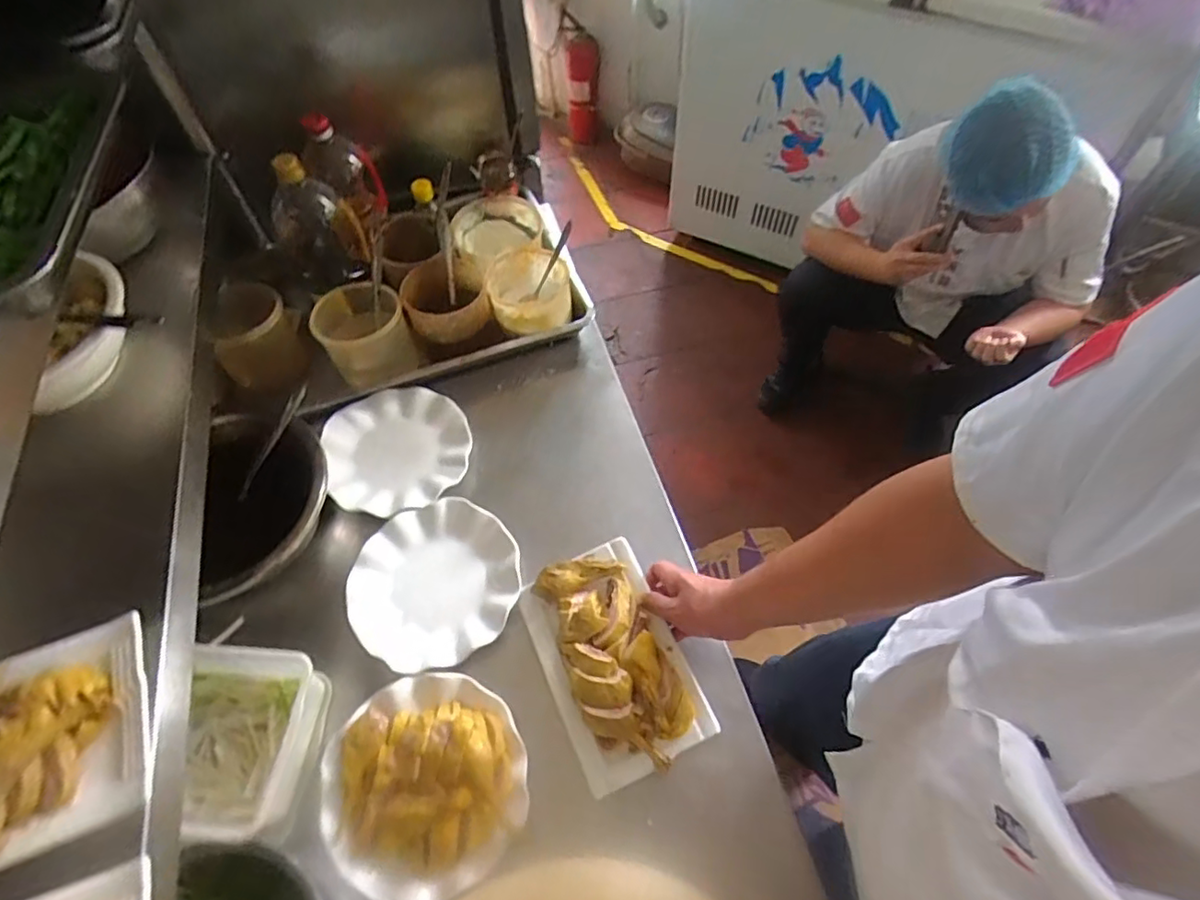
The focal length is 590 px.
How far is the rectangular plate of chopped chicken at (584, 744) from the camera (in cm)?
67.7
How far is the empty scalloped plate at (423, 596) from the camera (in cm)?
73.8
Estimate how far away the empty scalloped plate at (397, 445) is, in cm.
84.6
